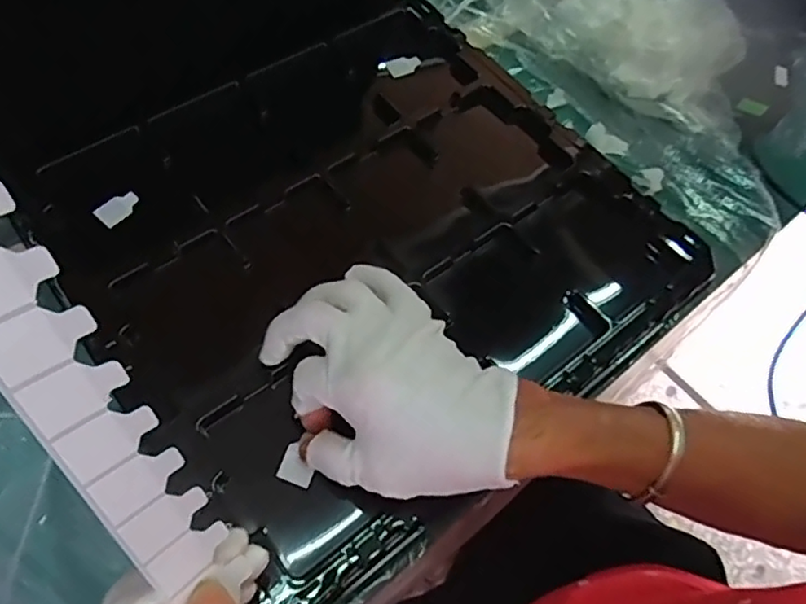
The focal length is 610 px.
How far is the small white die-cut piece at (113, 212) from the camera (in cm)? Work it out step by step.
Edges: (100, 221), (136, 195)
Real span ~ 3.0 cm
Apparent span = sqrt((136 - 100)**2 + (221 - 195)**2) = 44 px
Distance from the camera = focal length * real span / apparent span = 610 * 3.0 / 44 = 41.6 cm
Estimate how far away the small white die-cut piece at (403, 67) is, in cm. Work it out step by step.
Edges: (386, 71), (421, 61)
Real span ~ 2.9 cm
Apparent span = sqrt((421 - 386)**2 + (71 - 61)**2) = 36 px
Distance from the camera = focal length * real span / apparent span = 610 * 2.9 / 36 = 49.1 cm
